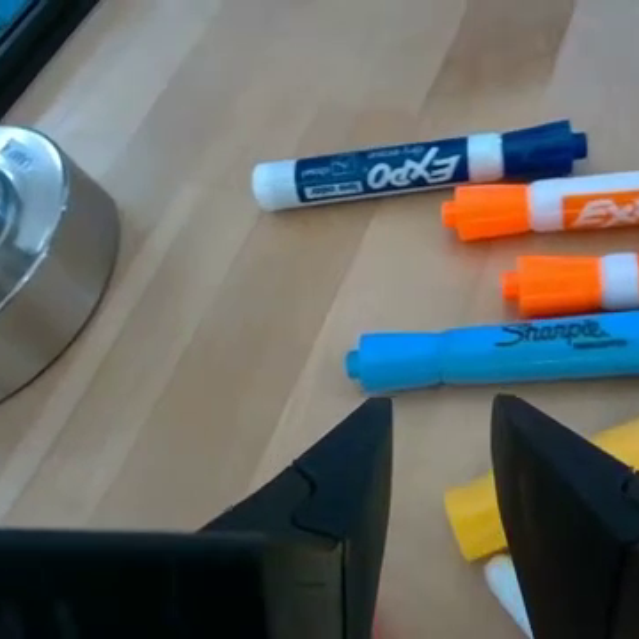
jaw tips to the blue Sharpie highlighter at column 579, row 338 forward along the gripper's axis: 5.0 cm.
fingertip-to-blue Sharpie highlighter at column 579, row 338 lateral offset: Right: 4.4 cm.
